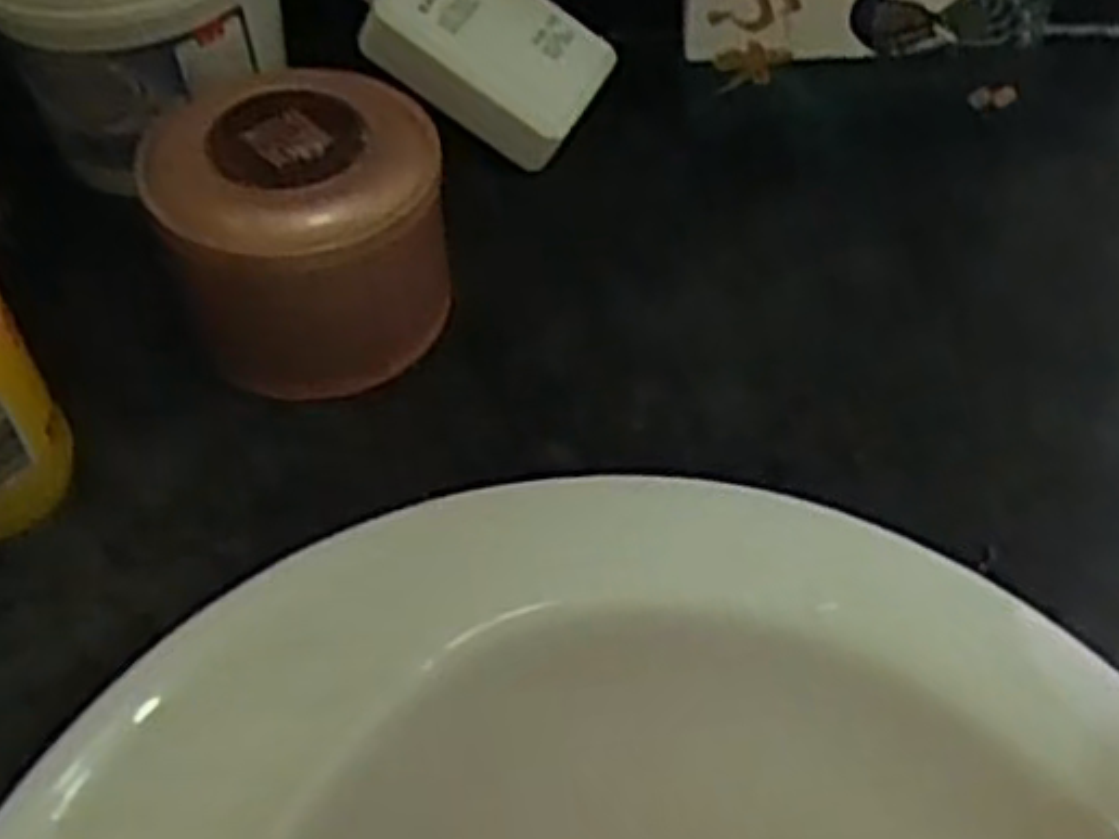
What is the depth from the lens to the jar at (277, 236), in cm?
49.3
